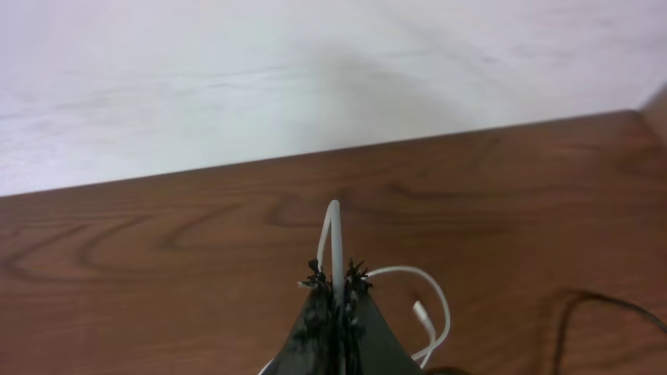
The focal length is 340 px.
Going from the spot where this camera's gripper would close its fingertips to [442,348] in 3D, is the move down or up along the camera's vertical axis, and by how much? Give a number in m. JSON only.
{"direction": "down", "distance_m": 0.138}

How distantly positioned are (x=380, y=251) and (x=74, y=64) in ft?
1.230

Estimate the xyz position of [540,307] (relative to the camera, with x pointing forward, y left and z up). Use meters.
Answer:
(0.377, -0.236, -0.137)

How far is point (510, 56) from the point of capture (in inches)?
15.55

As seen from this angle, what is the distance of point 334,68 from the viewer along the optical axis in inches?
14.52

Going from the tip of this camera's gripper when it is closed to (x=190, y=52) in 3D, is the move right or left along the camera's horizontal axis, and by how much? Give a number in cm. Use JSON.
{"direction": "left", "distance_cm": 13.5}

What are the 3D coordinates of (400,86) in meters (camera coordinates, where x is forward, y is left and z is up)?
(0.409, -0.085, 0.120)

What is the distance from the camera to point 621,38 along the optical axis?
0.398 meters

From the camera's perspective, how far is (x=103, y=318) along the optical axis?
1.265 ft

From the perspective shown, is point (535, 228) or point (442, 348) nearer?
point (442, 348)

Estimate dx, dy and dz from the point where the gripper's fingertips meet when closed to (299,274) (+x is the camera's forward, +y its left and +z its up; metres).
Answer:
(0.310, 0.037, -0.071)

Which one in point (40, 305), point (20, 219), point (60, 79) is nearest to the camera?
point (60, 79)

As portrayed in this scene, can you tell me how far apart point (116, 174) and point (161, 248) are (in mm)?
127

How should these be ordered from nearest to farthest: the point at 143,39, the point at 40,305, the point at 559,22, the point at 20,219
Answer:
the point at 143,39
the point at 559,22
the point at 40,305
the point at 20,219

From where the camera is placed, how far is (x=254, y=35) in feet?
1.056

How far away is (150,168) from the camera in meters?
0.462

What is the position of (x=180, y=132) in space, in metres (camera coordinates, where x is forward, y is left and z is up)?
(0.412, 0.183, 0.065)

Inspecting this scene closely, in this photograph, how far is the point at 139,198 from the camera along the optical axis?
46.7cm

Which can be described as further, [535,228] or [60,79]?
[535,228]

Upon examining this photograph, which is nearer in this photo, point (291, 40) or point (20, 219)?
point (291, 40)

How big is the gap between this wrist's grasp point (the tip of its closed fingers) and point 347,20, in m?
0.300

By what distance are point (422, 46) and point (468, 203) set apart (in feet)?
0.692

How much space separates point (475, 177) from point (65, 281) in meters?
0.544

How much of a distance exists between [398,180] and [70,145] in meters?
0.414

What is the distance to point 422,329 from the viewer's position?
0.368 metres

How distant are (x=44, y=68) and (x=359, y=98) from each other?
31.9 centimetres

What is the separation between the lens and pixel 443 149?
0.495 meters
